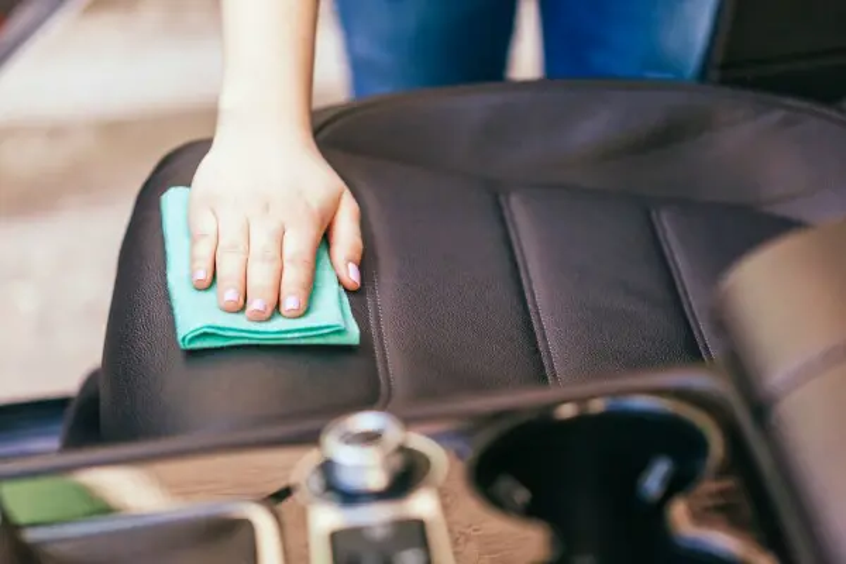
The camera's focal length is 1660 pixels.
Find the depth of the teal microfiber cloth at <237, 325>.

The teal microfiber cloth at <237, 325> has a depth from the camera of 1.33 m.

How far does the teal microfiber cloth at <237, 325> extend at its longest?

At full length, the teal microfiber cloth at <237, 325> measures close to 0.17 m.

